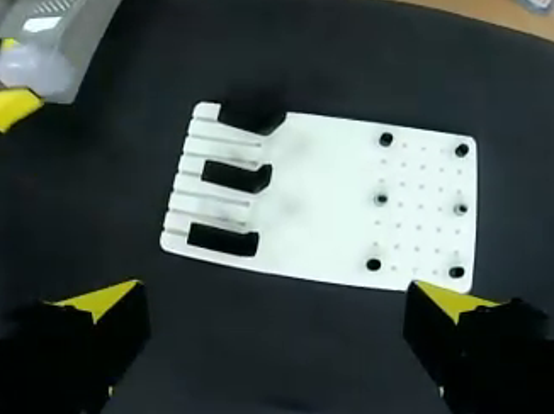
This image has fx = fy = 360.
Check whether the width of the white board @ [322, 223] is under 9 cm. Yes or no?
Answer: No.
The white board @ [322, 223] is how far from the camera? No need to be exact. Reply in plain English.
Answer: Along the camera's viewing axis, the white board @ [322, 223] is 32 cm out.
